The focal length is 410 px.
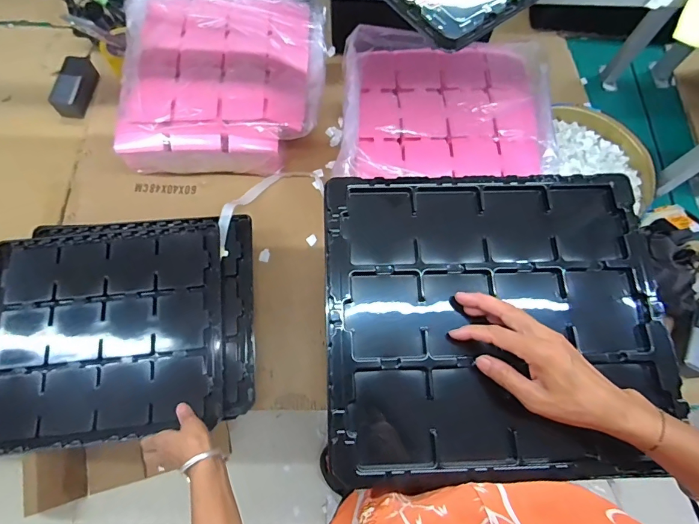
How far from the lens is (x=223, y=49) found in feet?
2.46

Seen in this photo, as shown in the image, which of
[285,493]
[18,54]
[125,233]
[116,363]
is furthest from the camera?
[285,493]

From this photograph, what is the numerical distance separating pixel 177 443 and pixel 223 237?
338mm

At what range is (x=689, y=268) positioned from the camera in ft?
2.46

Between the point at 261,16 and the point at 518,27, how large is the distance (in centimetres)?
62.4

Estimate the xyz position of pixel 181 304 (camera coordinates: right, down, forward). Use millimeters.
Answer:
(-278, 71, 666)

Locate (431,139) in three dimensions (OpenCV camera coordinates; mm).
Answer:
(140, -211, 700)

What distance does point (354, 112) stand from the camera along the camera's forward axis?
685 millimetres

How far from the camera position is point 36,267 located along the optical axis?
2.183ft

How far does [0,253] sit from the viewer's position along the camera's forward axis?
677 mm

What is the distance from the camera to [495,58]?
2.443 feet

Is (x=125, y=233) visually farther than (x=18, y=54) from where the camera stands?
No

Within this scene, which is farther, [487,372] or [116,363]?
[116,363]

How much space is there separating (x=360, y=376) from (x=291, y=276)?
396 mm

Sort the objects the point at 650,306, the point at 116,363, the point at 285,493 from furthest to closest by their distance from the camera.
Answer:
1. the point at 285,493
2. the point at 116,363
3. the point at 650,306

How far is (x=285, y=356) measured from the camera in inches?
29.15

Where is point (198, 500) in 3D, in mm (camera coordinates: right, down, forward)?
(-178, 281, 473)

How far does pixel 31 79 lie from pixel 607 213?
1184 mm

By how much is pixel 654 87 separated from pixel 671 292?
0.53 metres

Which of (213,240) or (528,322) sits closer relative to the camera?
(528,322)

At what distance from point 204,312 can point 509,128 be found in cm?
59.9

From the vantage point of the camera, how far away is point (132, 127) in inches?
28.01

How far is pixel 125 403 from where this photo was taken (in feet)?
2.00
